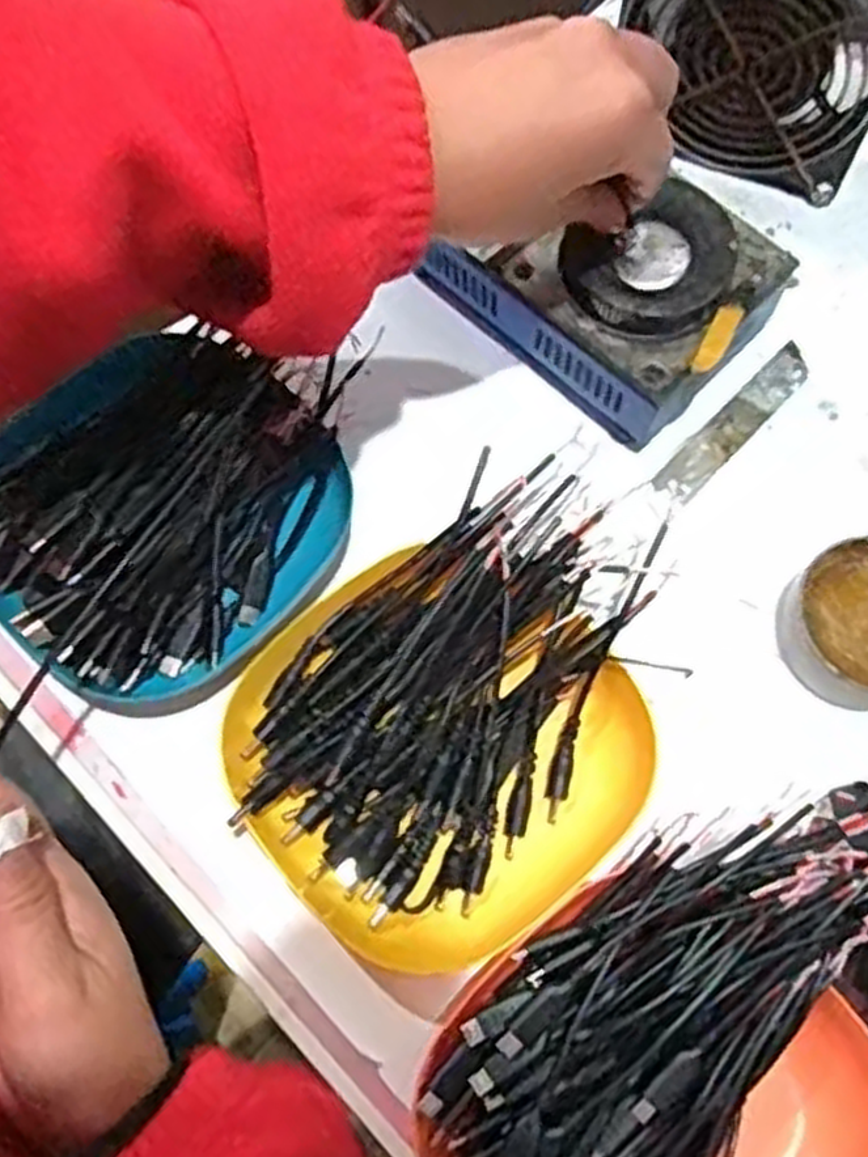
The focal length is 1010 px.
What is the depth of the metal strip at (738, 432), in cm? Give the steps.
Edges: (802, 354), (665, 493)
True size ≈ 8.5 cm
Apparent size = √((802 - 665)² + (493 - 354)²) = 195 px
Depth = focal length × true size / apparent size = 1010 × 8.5 / 195 = 44.0 cm
